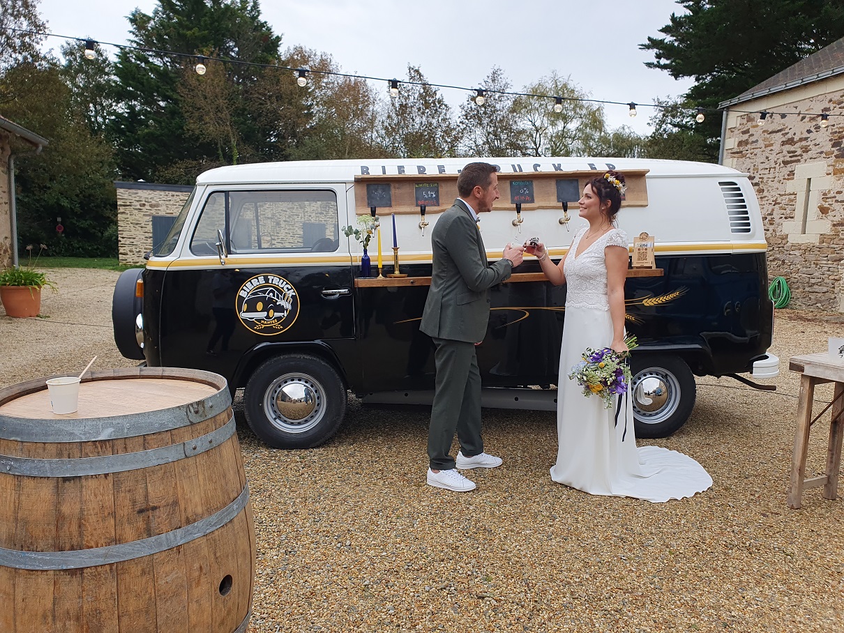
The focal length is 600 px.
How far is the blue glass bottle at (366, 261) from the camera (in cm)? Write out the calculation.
Edge pixels: (366, 249), (364, 278)
True size ~ 21.9 cm
Apparent size = sqrt((366 - 364)**2 + (278 - 249)**2) = 29 px
Depth = focal length * true size / apparent size = 600 * 21.9 / 29 = 453.1 cm
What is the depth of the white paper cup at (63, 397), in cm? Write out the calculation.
Edge pixels: (63, 377), (63, 414)
True size ~ 11.0 cm
Apparent size = 414 - 377 = 37 px
Depth = focal length * true size / apparent size = 600 * 11.0 / 37 = 178.4 cm
